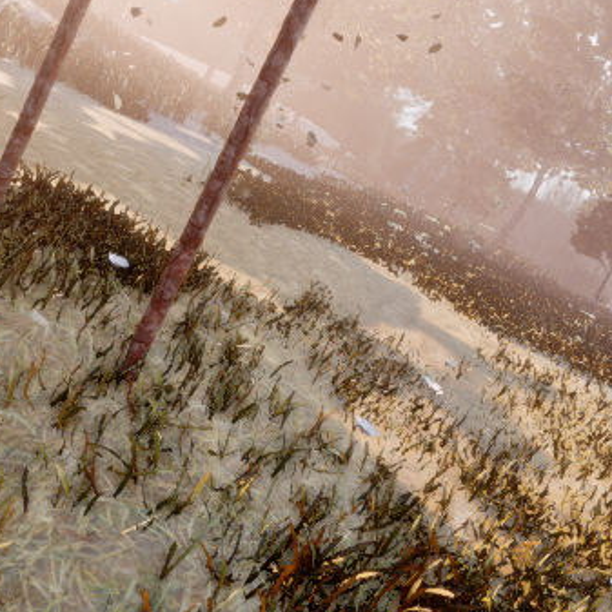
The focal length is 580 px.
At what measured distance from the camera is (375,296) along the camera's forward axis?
1269 centimetres

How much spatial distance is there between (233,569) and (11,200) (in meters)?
4.58

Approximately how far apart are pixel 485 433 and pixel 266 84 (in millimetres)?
7074

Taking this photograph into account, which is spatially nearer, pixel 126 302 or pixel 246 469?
pixel 246 469

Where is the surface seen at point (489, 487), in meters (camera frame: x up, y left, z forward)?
(-1.89, -2.00, 6.89)

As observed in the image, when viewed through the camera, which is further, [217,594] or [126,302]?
[126,302]

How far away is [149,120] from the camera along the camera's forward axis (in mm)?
20785

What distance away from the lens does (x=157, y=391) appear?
177 inches

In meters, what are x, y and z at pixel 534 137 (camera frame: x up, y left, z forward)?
(14.47, -19.40, 47.72)

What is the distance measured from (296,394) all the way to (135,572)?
3037mm

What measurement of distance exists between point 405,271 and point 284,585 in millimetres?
13135

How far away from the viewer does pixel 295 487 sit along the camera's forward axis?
4.62 metres

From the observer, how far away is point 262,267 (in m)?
10.2

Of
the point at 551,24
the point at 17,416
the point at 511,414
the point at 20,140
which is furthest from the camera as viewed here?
the point at 551,24

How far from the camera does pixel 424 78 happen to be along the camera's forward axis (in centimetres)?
7281

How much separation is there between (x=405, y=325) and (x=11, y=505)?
9.57 meters

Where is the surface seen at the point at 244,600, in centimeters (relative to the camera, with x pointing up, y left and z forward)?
(-154, 34, 350)

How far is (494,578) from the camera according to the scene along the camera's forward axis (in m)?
5.38

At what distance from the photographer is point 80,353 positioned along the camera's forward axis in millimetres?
4536

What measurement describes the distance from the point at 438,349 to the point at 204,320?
687 cm

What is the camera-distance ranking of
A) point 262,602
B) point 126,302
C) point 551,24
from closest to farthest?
point 262,602 < point 126,302 < point 551,24

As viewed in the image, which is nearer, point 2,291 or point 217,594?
point 217,594

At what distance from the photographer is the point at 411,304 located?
44.4 ft
